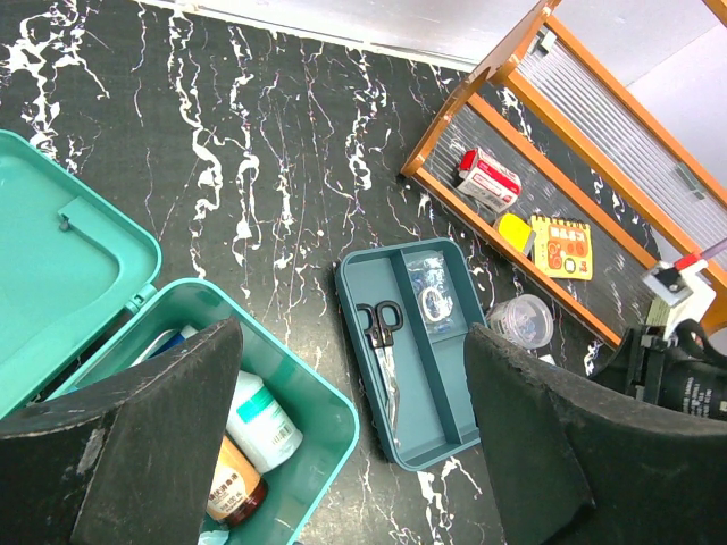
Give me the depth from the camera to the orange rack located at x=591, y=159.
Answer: 43.9 cm
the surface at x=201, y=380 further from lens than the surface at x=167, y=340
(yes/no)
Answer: No
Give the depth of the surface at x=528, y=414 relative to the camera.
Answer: 9.3 cm
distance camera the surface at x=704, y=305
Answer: 38.1 cm
